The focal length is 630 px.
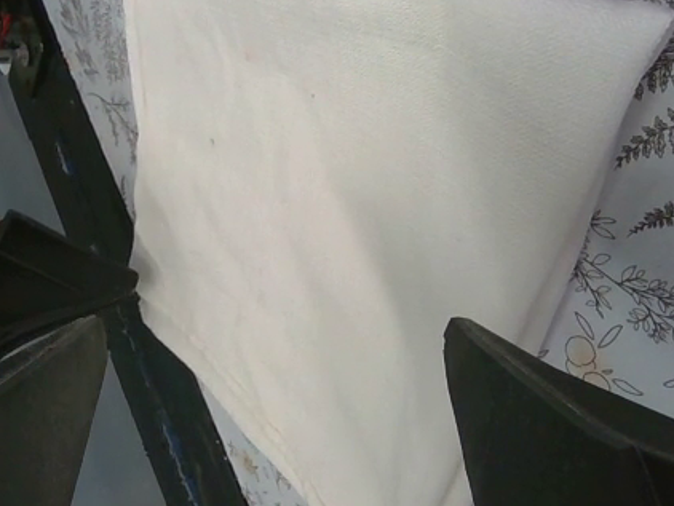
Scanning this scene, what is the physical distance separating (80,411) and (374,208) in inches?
5.19

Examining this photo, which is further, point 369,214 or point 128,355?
point 128,355

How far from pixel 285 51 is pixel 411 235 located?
0.089 meters

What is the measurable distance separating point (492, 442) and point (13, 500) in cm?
8.4

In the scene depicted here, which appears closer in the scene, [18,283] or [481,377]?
[481,377]

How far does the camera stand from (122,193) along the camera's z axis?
1.325 ft

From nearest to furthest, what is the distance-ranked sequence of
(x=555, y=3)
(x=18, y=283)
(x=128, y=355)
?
(x=555, y=3) < (x=18, y=283) < (x=128, y=355)

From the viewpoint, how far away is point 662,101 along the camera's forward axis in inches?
6.29

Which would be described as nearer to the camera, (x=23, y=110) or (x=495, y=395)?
(x=495, y=395)

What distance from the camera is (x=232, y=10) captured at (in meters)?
0.258

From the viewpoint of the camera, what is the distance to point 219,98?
28.7 centimetres

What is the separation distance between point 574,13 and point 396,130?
0.232 ft

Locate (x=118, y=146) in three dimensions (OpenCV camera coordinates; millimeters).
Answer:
(-140, -69, 391)

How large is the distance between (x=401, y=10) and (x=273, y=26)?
7.0 cm

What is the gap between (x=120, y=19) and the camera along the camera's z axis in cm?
35.3

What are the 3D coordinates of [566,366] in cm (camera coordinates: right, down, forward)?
(6.8, 3.4, 19.4)

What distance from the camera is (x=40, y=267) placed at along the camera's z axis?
1.080ft

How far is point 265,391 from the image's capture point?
313mm

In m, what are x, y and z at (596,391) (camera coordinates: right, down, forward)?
(0.040, 0.022, 0.101)

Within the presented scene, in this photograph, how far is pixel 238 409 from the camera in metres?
0.333

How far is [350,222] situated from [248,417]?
14.2cm

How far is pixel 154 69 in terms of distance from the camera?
1.037 ft

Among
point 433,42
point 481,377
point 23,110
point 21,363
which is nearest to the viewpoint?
point 21,363
